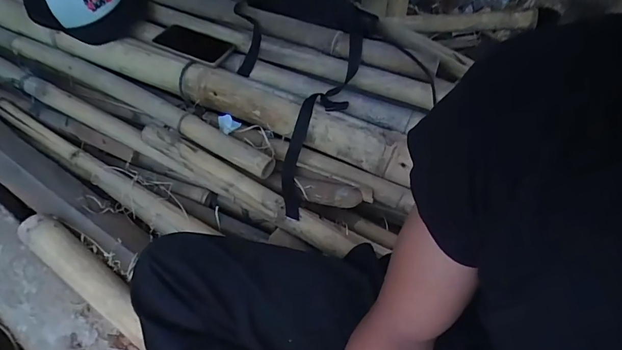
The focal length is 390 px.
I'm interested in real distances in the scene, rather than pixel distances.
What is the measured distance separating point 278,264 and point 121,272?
282 mm

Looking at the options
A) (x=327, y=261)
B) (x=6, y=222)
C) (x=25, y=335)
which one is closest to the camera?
(x=327, y=261)

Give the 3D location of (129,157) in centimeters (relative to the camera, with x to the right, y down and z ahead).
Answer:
(-37.5, -3.5, 79.4)

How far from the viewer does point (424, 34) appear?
27.12 inches

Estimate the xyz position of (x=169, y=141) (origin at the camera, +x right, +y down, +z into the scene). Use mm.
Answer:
(-250, -59, 680)

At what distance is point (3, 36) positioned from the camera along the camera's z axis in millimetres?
895

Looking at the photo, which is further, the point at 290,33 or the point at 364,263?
the point at 290,33

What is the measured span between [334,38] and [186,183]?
0.427m

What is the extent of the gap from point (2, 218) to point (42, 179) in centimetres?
8.7

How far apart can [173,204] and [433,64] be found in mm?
524

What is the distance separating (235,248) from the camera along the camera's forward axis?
469 millimetres

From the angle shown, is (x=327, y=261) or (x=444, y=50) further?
(x=444, y=50)

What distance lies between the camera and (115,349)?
1.819 feet

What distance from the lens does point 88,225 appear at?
0.618 meters

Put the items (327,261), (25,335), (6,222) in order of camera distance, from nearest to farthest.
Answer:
(327,261), (25,335), (6,222)

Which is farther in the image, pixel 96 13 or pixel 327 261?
pixel 96 13

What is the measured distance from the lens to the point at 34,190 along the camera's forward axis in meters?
0.653

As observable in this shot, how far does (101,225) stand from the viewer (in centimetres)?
62.5

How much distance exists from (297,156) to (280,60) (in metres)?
0.200

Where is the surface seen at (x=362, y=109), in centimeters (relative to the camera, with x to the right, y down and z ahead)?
(9.4, -12.1, 71.0)

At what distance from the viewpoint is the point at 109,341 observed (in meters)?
0.564

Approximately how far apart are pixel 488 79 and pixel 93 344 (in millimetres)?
620

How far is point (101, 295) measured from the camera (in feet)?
1.809
